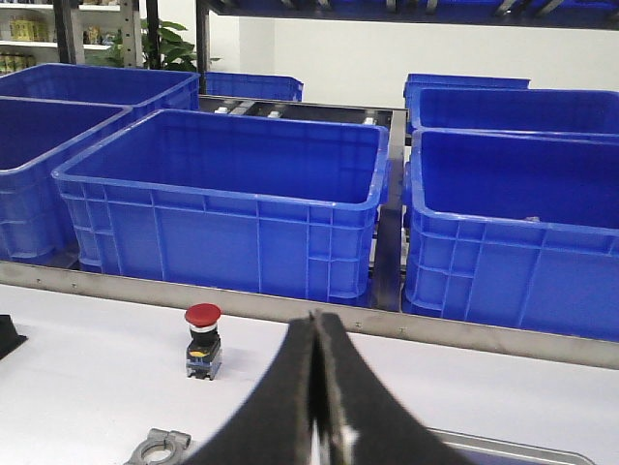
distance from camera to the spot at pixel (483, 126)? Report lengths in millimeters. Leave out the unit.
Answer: 1058
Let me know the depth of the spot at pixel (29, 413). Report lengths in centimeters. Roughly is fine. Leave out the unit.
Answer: 47
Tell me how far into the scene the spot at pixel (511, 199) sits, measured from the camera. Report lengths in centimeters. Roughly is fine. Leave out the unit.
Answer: 81
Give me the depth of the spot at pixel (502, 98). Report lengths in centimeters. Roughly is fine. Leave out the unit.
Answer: 103
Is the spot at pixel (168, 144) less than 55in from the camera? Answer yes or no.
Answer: Yes.
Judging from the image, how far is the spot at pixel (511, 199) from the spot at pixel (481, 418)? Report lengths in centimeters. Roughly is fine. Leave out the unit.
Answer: 44
